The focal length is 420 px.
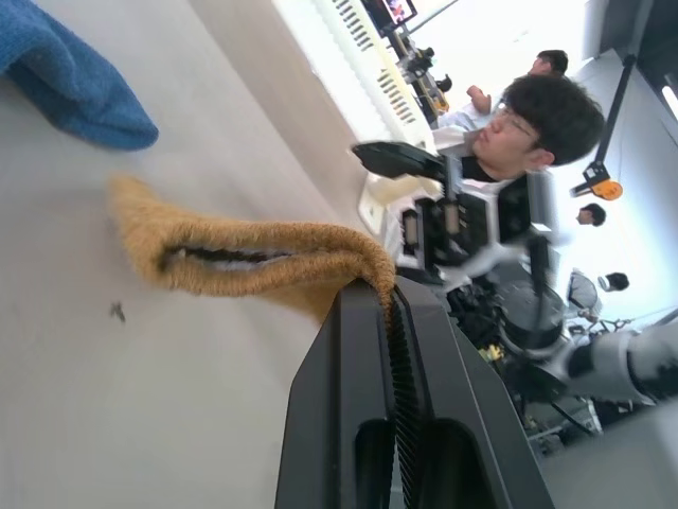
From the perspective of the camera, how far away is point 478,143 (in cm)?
96.7

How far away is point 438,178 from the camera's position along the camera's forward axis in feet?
1.032

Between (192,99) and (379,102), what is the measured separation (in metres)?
0.174

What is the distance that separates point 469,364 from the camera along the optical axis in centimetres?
6.8

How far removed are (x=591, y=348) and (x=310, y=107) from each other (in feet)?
1.263

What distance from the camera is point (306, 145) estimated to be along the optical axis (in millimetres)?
425

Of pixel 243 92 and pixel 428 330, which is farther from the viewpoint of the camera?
pixel 243 92

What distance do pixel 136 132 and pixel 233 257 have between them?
0.494ft

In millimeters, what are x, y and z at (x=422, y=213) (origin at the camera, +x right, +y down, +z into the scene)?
(65, -34, 331)

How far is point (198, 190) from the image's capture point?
0.824 ft

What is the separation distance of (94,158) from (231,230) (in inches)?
5.32

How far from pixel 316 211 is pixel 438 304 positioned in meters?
0.303

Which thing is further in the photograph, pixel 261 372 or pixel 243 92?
pixel 243 92

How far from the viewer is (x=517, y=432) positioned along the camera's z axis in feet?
0.194

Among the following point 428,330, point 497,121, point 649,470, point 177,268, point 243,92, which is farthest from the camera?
point 497,121

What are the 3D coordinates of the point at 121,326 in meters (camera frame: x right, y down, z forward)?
(-0.090, 0.029, 0.171)

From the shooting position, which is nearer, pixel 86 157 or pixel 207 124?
pixel 86 157

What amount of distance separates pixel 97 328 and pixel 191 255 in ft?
0.229

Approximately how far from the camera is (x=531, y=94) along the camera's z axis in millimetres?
881

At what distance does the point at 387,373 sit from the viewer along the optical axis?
0.066 m

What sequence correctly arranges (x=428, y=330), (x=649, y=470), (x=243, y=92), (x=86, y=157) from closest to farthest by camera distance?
(x=428, y=330) → (x=86, y=157) → (x=649, y=470) → (x=243, y=92)

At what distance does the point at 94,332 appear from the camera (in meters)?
0.161

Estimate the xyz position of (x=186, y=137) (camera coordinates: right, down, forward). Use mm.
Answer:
(-96, -76, 264)
